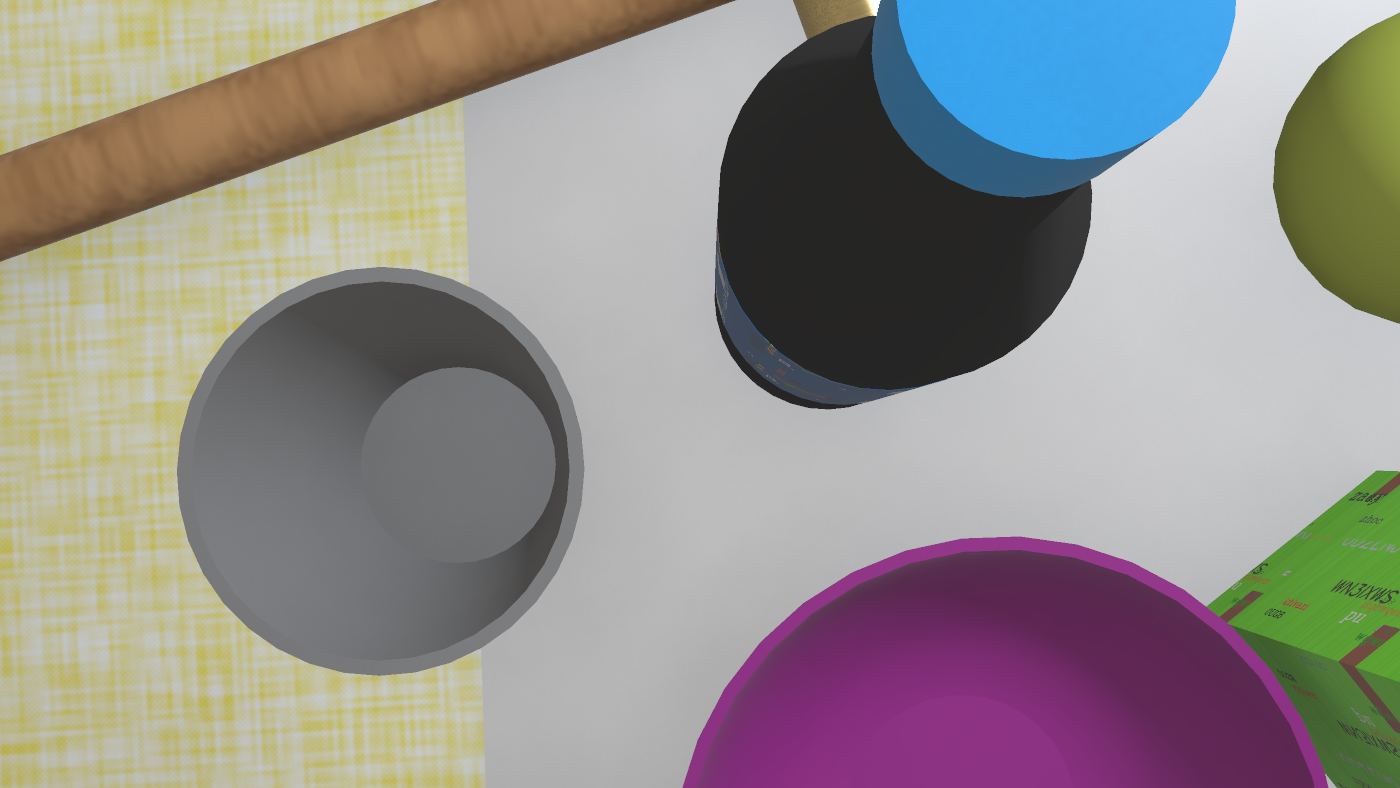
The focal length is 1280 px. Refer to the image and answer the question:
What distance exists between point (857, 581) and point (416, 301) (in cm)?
11.5

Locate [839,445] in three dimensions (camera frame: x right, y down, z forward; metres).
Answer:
(0.037, 0.014, 0.342)

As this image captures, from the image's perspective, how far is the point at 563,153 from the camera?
1.136 feet

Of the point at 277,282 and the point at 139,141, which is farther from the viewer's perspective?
the point at 277,282

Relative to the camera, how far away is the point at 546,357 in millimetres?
259

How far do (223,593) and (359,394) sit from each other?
0.254ft

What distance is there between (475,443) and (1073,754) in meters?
0.18

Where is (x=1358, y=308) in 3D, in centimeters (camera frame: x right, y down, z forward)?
(16.3, -2.1, 31.7)

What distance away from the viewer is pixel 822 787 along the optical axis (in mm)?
333

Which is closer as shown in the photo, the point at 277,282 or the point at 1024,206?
the point at 1024,206

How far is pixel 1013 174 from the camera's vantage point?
12.0cm

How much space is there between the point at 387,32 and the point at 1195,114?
0.21 meters

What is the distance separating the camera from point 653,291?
34.4 cm

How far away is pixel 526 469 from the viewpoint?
0.34m

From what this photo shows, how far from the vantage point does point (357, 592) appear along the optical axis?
0.29 m

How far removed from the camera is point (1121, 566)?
287 mm

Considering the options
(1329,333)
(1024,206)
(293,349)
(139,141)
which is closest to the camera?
(1024,206)
